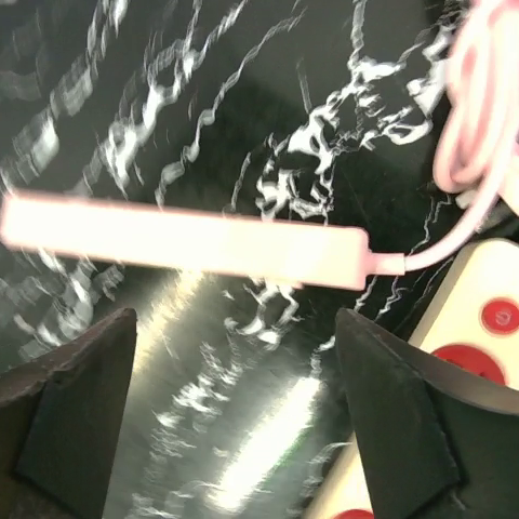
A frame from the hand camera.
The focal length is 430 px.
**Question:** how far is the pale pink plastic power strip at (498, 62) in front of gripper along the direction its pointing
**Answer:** 9.6 centimetres

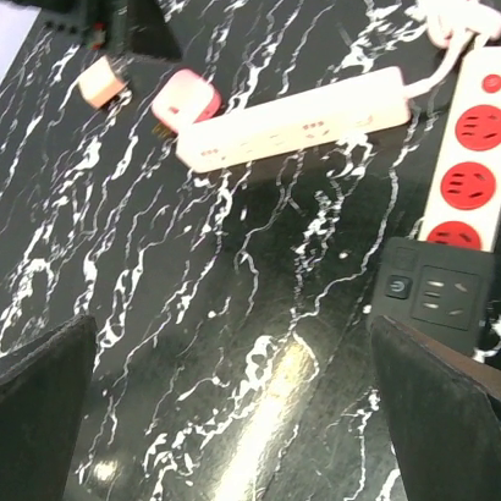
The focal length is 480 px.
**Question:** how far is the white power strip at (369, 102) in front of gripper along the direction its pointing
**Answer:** 25.4 centimetres

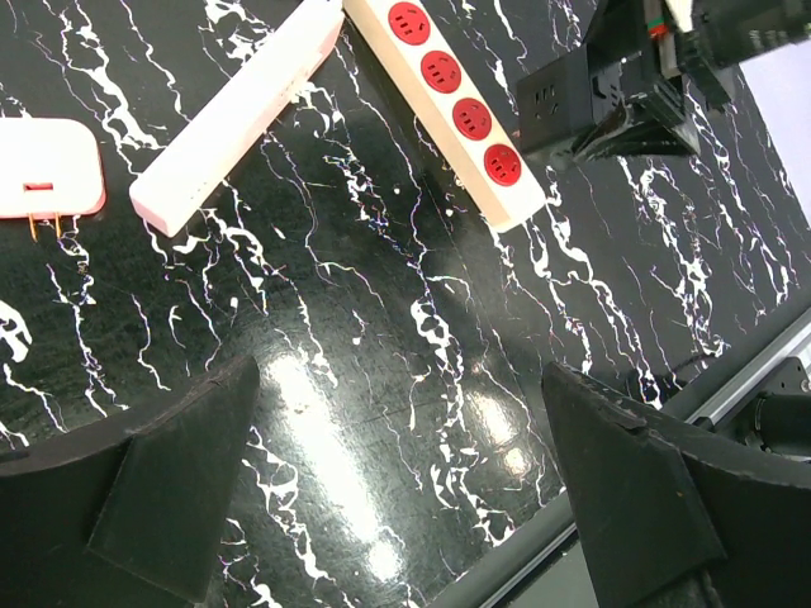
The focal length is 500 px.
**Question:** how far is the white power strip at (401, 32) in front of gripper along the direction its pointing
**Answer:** 33.4 centimetres

